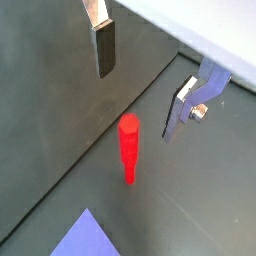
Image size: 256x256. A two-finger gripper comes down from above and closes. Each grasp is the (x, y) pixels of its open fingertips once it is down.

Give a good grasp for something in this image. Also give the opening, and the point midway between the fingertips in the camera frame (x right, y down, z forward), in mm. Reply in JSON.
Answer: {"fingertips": [[110, 146], [147, 145]], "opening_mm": 44, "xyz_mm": [5, 15, 190]}

